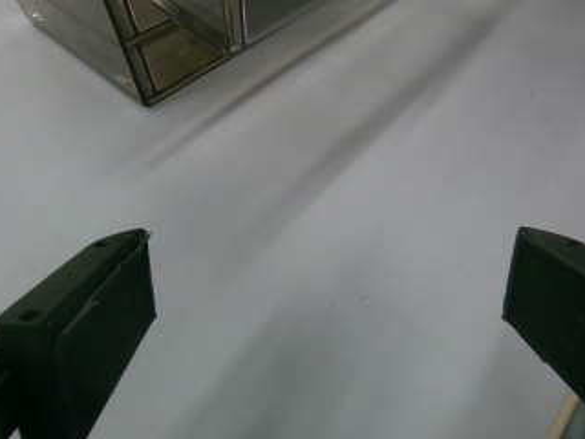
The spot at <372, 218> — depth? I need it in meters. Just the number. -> 0.179
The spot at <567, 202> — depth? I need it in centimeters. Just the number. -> 18.5
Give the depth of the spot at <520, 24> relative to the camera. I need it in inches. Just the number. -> 10.3
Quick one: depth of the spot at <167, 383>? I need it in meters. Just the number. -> 0.141
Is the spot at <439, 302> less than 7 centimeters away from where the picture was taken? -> Nope.
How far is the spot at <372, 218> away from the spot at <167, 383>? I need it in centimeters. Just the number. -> 10.7
